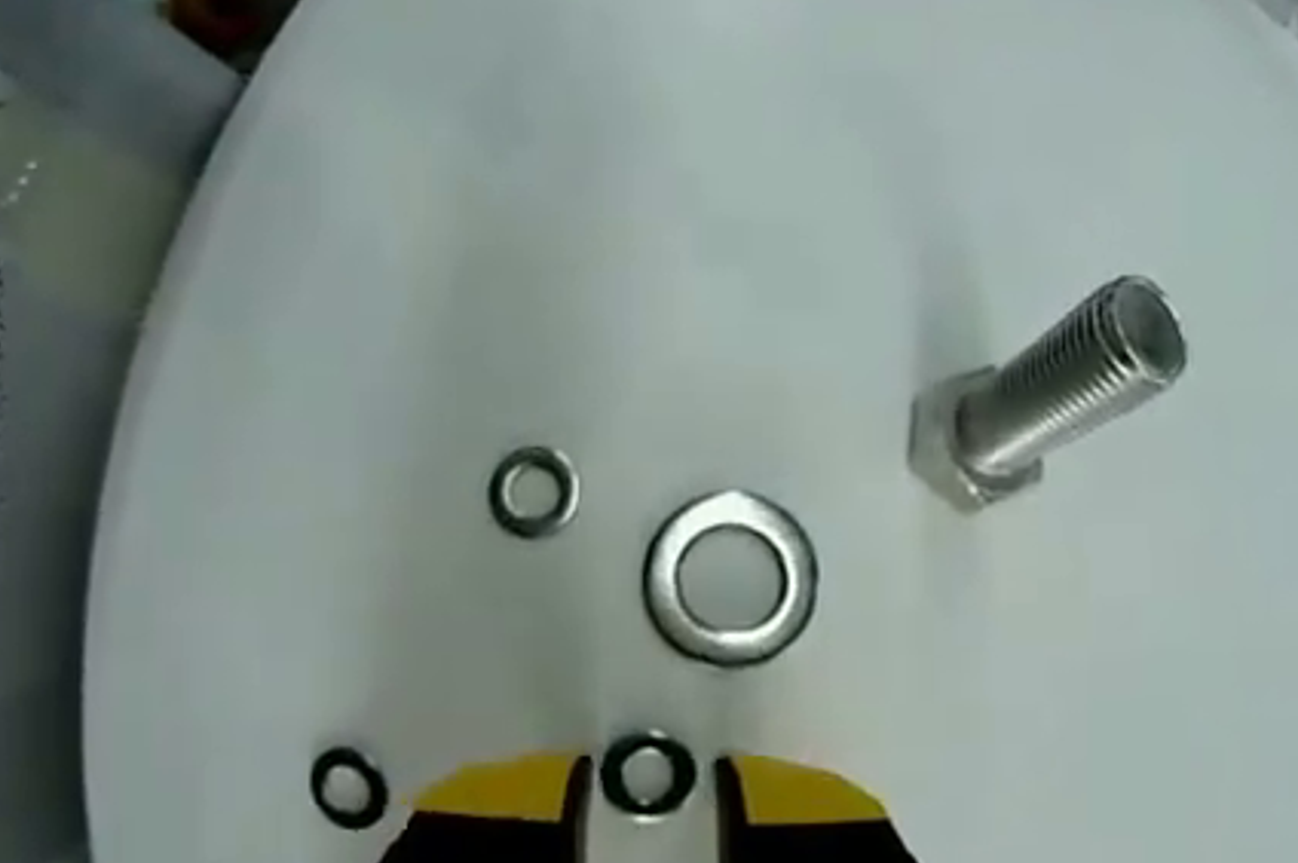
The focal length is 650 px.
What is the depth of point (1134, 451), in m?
0.135
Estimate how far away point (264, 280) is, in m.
0.152
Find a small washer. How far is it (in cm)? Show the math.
Pixel: (531, 460)
Edge pixels: (488, 492), (577, 492)
Apparent span = 577 − 488 = 89 px
Real span ≈ 1.9 cm
Distance from the camera = focal length × real span / apparent span = 650 × 1.9 / 89 = 13.9 cm
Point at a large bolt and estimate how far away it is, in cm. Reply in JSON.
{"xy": [987, 429], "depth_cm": 11.4}
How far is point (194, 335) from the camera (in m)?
0.149
